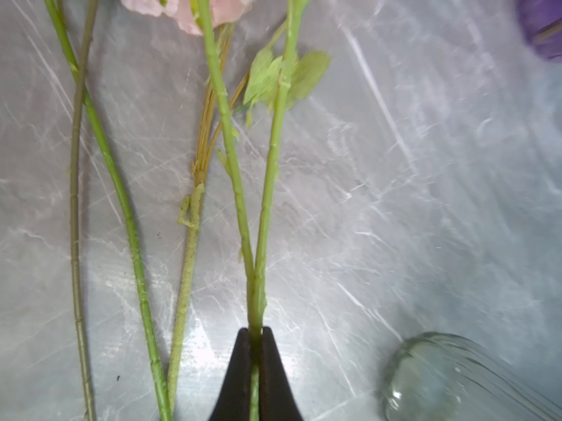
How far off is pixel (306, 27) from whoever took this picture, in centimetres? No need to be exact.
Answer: 19 centimetres
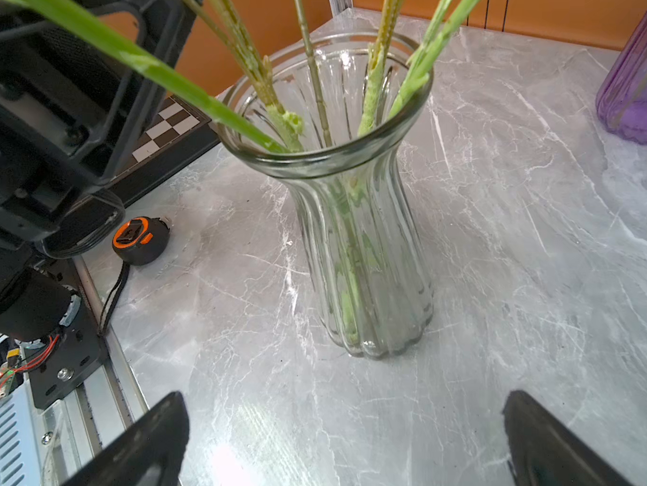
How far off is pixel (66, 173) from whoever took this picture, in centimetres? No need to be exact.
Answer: 14 centimetres
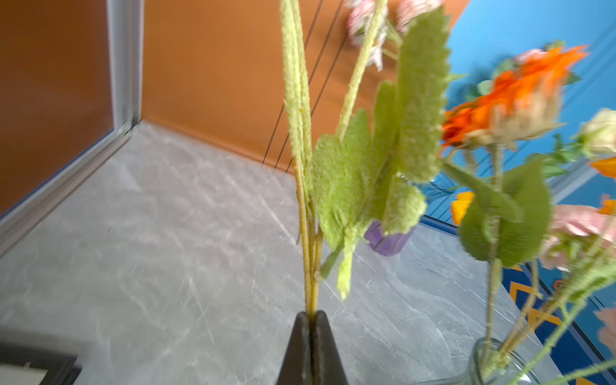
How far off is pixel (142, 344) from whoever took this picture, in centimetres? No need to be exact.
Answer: 31 centimetres
